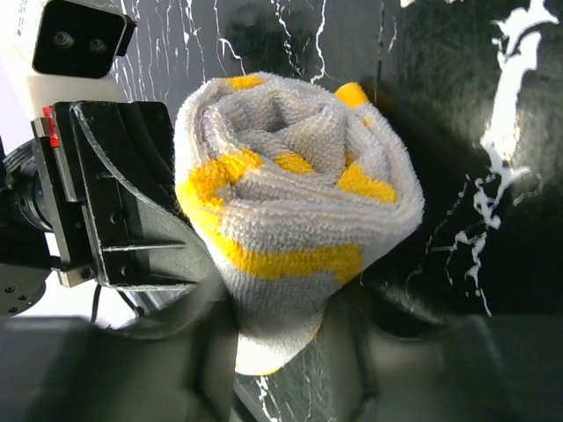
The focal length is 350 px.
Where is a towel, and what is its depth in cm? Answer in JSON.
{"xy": [297, 186], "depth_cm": 8.9}
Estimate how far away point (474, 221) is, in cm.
10.2
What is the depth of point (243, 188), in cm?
8.8
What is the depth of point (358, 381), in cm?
7.0
